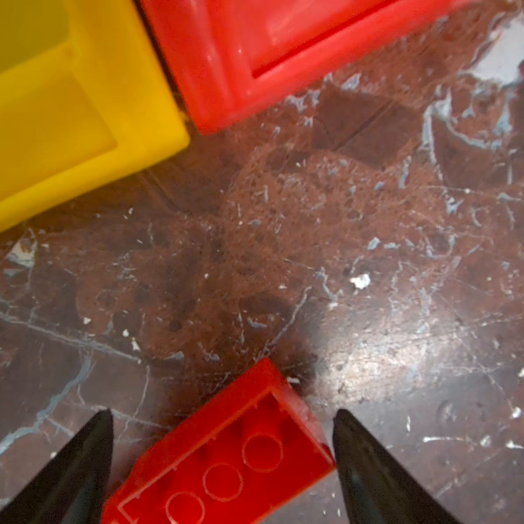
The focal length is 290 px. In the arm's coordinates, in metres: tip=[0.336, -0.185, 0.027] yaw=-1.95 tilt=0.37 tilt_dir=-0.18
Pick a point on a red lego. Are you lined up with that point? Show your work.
Red lego: at (245, 453)
Going straight down, the gripper lands at: (220, 430)
Error right in the image ≈ 0.008 m
Error up in the image ≈ -0.004 m
Image right, in the arm's axes = (cos(yaw), sin(yaw)) = (cos(-1.95), sin(-1.95)) = (-0.370, -0.929)
Image up, in the arm's axes = (-sin(yaw), cos(yaw)) = (0.929, -0.370)
Move = error right · image right + error up · image up = 0.008 · (-0.370, -0.929) + (-0.004) · (0.929, -0.370) = (-0.007, -0.006) m
Goal = tip + move = (0.336, -0.185) + (-0.007, -0.006) = (0.329, -0.191) m
Distance to move = √((-0.007)² + (-0.006)²) = 0.009 m
Lined up (within 0.02 m)? 0.009 < 0.02, so yes
